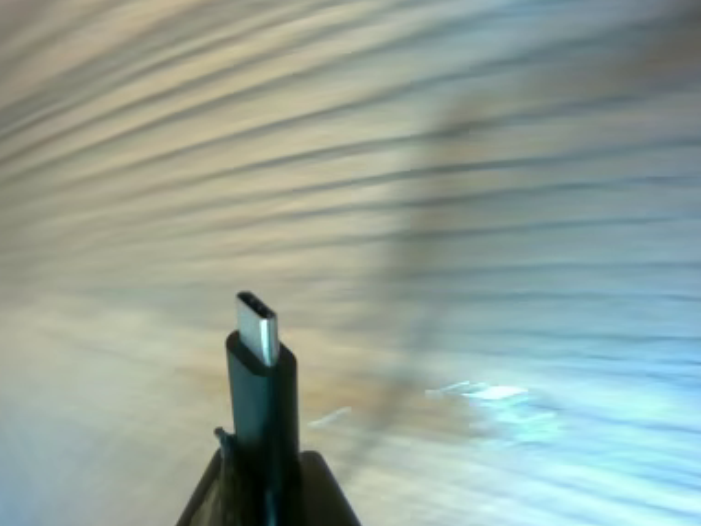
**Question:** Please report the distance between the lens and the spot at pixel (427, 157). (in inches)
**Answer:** 4.9 inches

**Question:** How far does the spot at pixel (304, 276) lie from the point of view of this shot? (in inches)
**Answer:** 6.1 inches

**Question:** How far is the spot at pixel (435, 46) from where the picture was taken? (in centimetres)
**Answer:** 11.5 centimetres

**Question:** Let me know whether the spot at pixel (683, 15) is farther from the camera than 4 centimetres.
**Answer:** yes

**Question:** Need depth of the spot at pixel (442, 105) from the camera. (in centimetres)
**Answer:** 11.9 centimetres

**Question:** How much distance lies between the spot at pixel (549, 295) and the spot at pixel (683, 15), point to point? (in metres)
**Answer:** 0.056 metres

